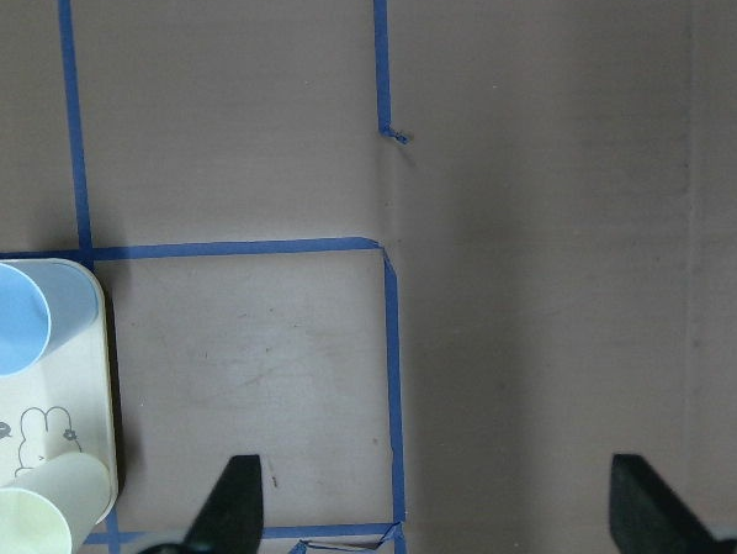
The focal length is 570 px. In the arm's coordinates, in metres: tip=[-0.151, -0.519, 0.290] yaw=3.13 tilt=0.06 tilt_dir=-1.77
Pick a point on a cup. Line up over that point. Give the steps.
Cup: pixel (53, 505)
Going straight down, the gripper lands at: (412, 311)
Gap right in the picture ~ -0.250 m
Gap up in the picture ~ -0.116 m
Picture right, in the arm's axes = (cos(yaw), sin(yaw)) = (cos(3.13), sin(3.13)) = (-1.000, 0.012)
Picture up, in the arm's axes = (-sin(yaw), cos(yaw)) = (-0.012, -1.000)
Move = gap right * picture right + gap up * picture up = -0.250 * (-1.000, 0.012) + (-0.116) * (-0.012, -1.000) = (0.251, 0.113) m
Goal = tip + move = (-0.151, -0.519) + (0.251, 0.113) = (0.100, -0.406) m
Distance to move = sqrt(0.251**2 + 0.113**2) = 0.275 m
Already lined up (within 0.02 m)? 0.275 >= 0.02, so no
